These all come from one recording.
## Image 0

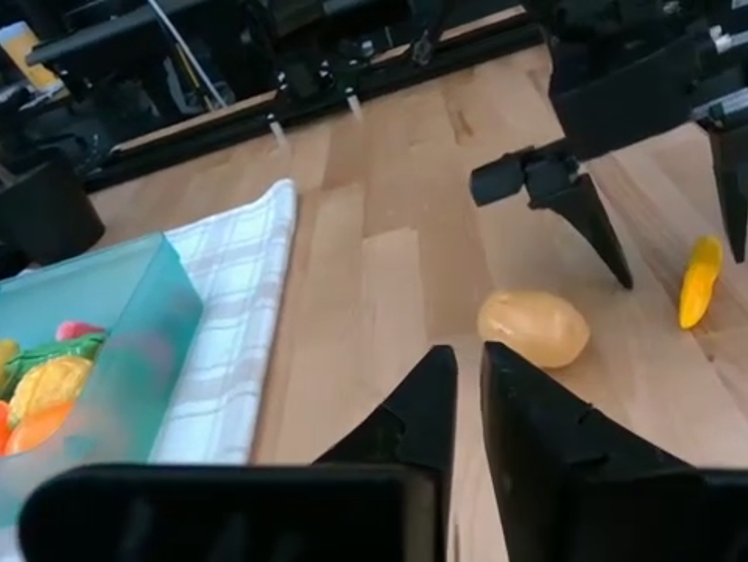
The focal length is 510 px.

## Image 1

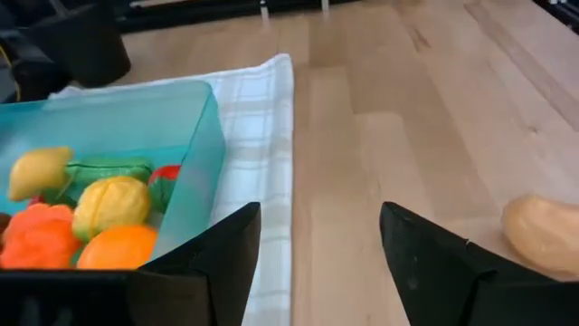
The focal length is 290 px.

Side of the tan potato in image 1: right.
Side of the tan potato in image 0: right.
